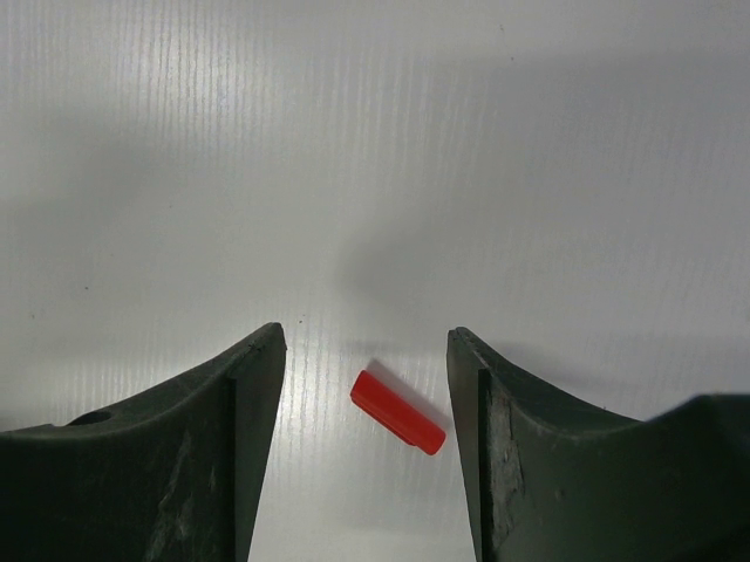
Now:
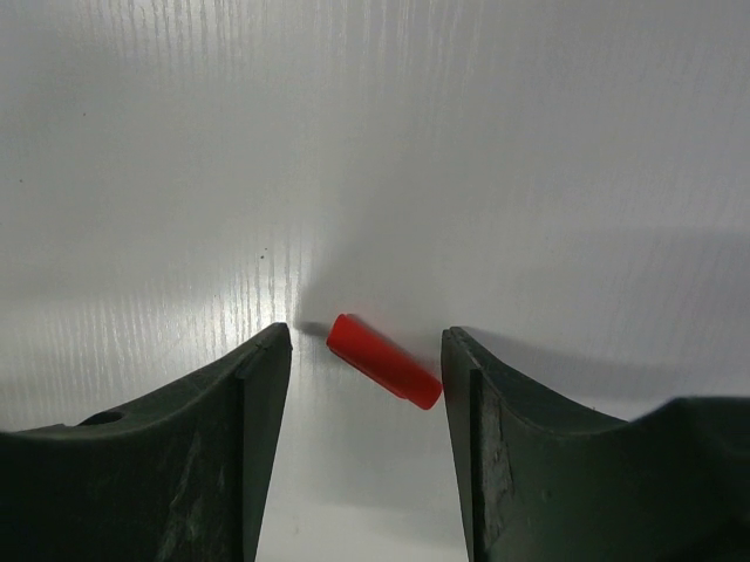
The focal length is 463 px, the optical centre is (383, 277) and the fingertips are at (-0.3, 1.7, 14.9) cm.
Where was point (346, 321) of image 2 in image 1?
[367, 376]
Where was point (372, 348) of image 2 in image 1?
[387, 399]
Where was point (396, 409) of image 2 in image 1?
[406, 457]
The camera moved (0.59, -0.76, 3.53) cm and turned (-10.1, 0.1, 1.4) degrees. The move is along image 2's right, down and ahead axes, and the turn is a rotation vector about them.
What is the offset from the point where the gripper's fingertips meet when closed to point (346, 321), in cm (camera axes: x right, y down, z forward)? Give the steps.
Match in image 1: (367, 376)
Lens distortion: small
Without the rotation = (367, 376) rotated by (10.1, -0.1, -1.4) degrees = (368, 293)
Parallax in y = 293 - 321 = -28 px
Pixels from centre = 293 - 277 = 16 px
Depth = (focal length * move down - pixels from centre * move ahead) / parallax = (463 * (-0.76) - 16 * 3.53) / (-28) = (-351.88 - 56.48) / (-28) = -408.36 / (-28) = 14.6 cm
Right of the camera = (x - centre x) * depth / focal length = (346 - 383) * 14.6 / 463 = -1.2 cm
Down from the camera = (y - centre y) * depth / focal length = (321 - 277) * 14.6 / 463 = 1.4 cm
From the fingertips = (right, down, depth) - fingertips = (-1.2, 1.4, 14.6) - (-0.3, 1.7, 14.9) = (-0.9, -0.3, -0.3) cm
Between the fingers? yes
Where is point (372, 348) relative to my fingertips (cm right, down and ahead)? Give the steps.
Match in image 1: (387, 399)
Lens distortion: small
Without the rotation = (387, 399) rotated by (10.1, -0.1, -1.4) degrees = (388, 315)
Parallax in y = 315 - 348 = -33 px
Pixels from centre = 315 - 277 = 38 px
Depth = (focal length * move down - pixels from centre * move ahead) / parallax = (463 * (-0.76) - 38 * 3.53) / (-33) = (-351.88 - 134.14) / (-33) = -486.02 / (-33) = 14.7 cm
Right of the camera = (x - centre x) * depth / focal length = (372 - 383) * 14.7 / 463 = -0.3 cm
Down from the camera = (y - centre y) * depth / focal length = (348 - 277) * 14.7 / 463 = 2.3 cm
From the fingertips = (right, down, depth) - fingertips = (-0.3, 2.3, 14.7) - (-0.3, 1.7, 14.9) = (0.0, 0.6, -0.2) cm
Between the fingers? yes
